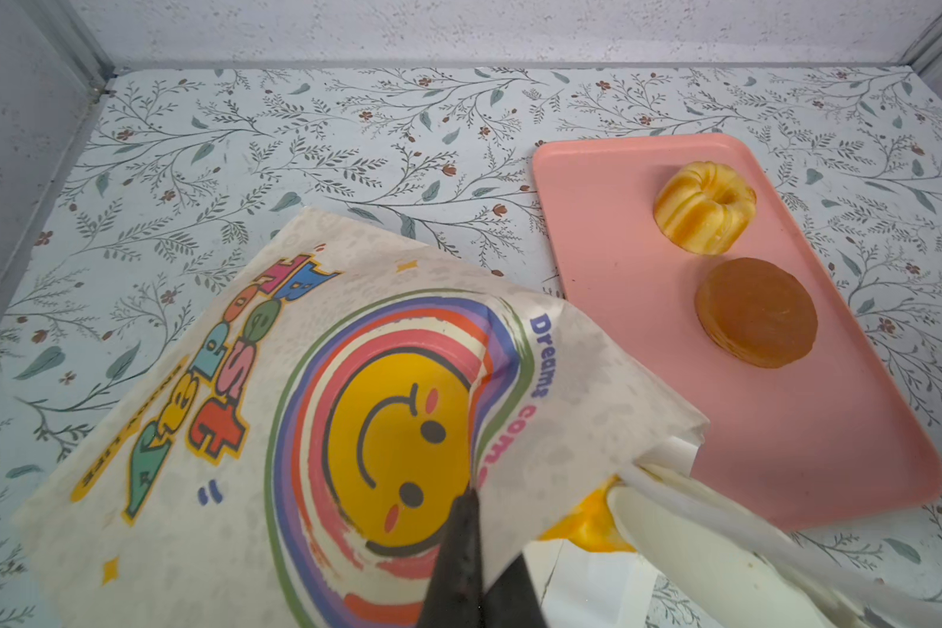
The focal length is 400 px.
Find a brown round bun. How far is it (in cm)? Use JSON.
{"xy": [754, 303], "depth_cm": 33.5}
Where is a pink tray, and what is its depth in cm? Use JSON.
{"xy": [817, 451], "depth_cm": 32.6}
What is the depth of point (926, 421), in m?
0.35
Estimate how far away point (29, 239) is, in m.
0.38
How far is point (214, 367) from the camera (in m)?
0.18
